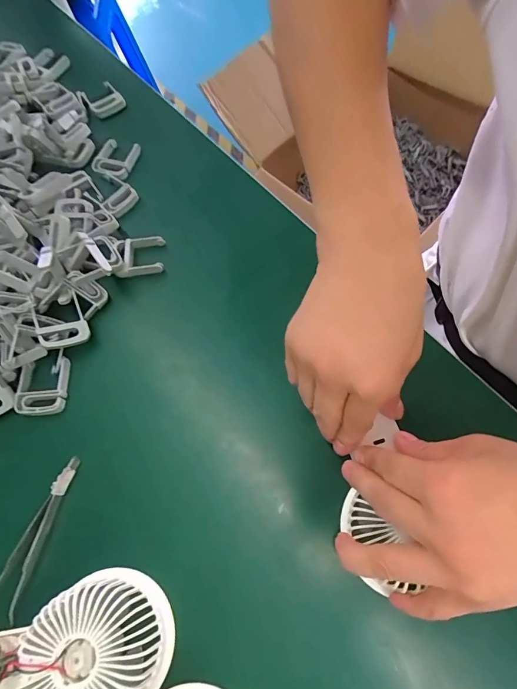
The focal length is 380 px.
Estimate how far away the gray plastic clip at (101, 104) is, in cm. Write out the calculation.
Edges: (76, 92), (126, 107)
Actual size ≈ 6.3 cm
Size in the image = √((126 - 76)² + (107 - 92)²) = 52 px
Depth = focal length × actual size / size in the image = 380 × 6.3 / 52 = 46.0 cm
